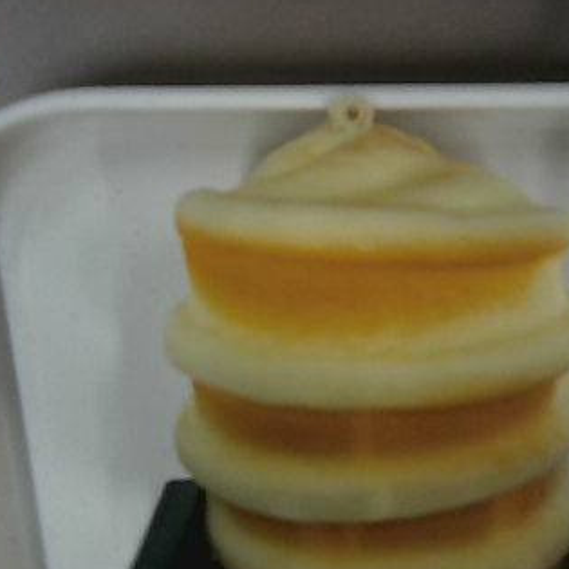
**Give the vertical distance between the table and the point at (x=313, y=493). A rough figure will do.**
around 5 centimetres

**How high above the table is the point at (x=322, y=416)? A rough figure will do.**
around 4 centimetres

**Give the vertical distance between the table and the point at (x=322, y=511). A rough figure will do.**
around 5 centimetres

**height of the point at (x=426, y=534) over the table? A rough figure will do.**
around 5 centimetres

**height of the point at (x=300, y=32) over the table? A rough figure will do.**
around 0 centimetres

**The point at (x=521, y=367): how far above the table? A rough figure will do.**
around 4 centimetres

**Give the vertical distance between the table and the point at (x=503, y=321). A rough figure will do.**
around 3 centimetres

